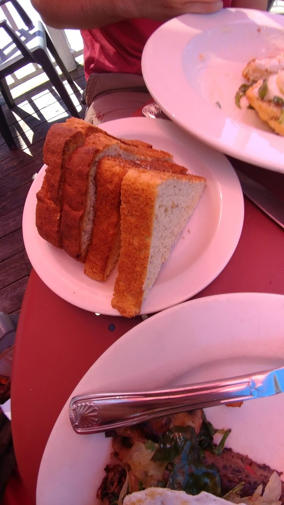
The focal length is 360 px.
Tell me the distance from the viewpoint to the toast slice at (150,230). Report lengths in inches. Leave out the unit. 11.2
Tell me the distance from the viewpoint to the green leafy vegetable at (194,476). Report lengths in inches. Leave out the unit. 9.1
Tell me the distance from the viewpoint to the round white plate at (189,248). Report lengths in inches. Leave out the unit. 12.6
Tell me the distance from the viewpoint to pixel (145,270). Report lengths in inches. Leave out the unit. 11.3
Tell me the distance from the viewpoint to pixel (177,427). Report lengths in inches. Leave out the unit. 9.5
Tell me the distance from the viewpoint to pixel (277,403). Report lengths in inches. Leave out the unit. 9.5
